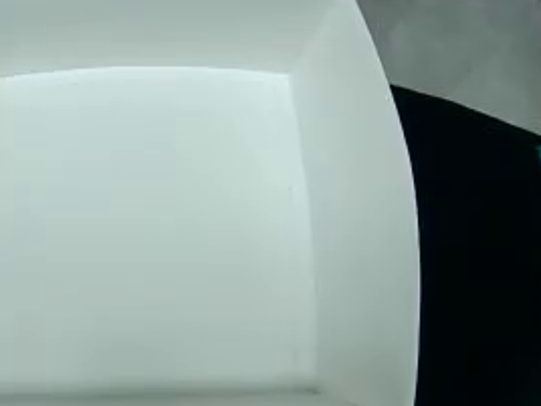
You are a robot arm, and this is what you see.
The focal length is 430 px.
Which of the spot at [390, 301] and the spot at [210, 312] is at the front, depth-wise?
spot at [390, 301]

What's the distance from my viewpoint to the spot at [180, 350]? Use cm. Just the number.
32.2

From where this photo was taken, how far away is the spot at [5, 366]? Use cm. Just the number.
27.3

Straight-line distance, the spot at [210, 312] to the spot at [390, 301]? Use cm. Just the number.
15.2

So how far is the spot at [140, 404] from the spot at [416, 287]? Use cm. Just the number.
20.8

